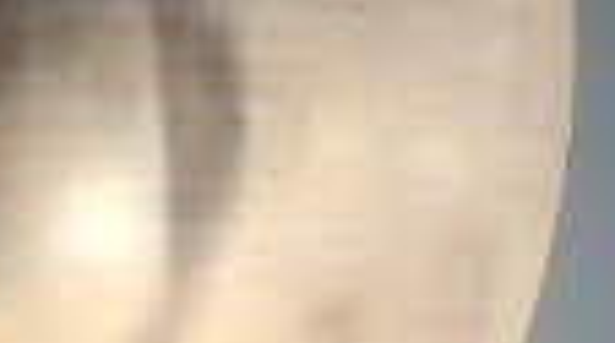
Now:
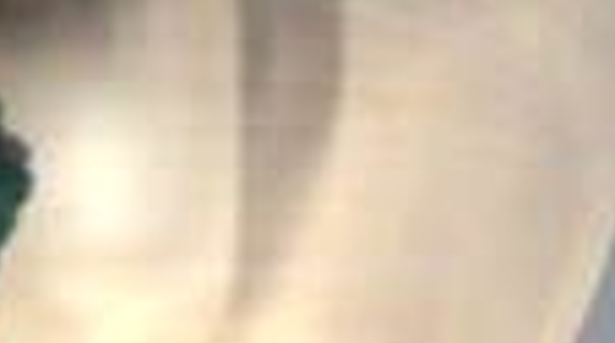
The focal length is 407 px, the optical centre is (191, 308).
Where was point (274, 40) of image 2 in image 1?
[185, 95]
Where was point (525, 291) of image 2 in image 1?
[466, 289]
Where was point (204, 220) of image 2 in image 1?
[139, 243]
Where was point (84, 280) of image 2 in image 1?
[46, 295]
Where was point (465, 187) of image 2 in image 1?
[381, 198]
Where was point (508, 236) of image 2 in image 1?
[437, 239]
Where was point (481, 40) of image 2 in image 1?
[384, 67]
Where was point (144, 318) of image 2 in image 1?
[97, 325]
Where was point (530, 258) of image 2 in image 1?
[467, 258]
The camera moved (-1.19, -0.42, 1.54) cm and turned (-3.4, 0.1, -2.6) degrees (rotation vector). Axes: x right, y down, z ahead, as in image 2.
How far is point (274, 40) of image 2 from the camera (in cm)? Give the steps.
Match in image 1: (185, 95)
Lens distortion: too large to triangulate
Estimated depth ≈ 5.4 cm
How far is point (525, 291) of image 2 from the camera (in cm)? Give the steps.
Match in image 1: (466, 289)
Lens distortion: too large to triangulate
Estimated depth ≈ 10.6 cm
